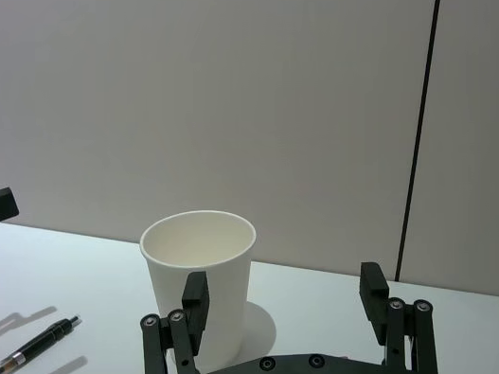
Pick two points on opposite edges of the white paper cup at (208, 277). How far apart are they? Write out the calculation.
Physical size ≈ 13.2 cm
Edges: (189, 212), (233, 358)
Size in pixels = √((233 − 189)² + (358 − 212)²) = 152 px
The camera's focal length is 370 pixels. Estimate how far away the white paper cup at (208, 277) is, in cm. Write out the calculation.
Depth = focal length × physical size ÷ size in pixels = 370 × 13.2 ÷ 152 = 32.1 cm
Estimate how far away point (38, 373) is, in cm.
31.6
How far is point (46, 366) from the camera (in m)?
0.322
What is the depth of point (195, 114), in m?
0.418
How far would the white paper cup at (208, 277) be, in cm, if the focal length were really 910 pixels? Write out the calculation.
Depth = focal length × physical size ÷ size in pixels = 910 × 13.2 ÷ 152 = 79.0 cm
